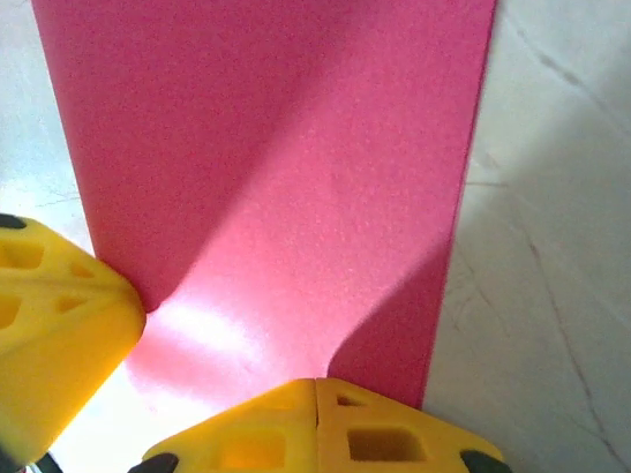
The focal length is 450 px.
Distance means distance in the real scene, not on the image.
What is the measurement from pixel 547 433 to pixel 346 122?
0.05 meters

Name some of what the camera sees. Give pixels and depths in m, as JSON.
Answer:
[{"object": "paper", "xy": [270, 128], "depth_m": 0.076}]

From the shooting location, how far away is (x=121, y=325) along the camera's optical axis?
0.350 feet

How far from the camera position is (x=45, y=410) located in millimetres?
95

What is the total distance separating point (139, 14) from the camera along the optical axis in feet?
0.29

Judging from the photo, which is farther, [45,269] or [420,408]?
[45,269]

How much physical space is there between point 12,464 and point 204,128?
84 mm

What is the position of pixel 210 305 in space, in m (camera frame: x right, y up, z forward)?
(-0.025, -0.017, 0.109)

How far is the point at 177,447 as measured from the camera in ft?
0.22

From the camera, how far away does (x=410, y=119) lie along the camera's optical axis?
60mm

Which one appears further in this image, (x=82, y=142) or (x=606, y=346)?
(x=82, y=142)

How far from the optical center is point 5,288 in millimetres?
95

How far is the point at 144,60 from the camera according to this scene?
0.09 m

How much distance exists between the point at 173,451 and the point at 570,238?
0.197ft

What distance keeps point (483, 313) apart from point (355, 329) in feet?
0.08

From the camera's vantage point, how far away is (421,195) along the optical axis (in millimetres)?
63

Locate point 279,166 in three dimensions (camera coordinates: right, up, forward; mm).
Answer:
(-6, 12, 78)

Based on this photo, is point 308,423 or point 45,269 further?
point 45,269
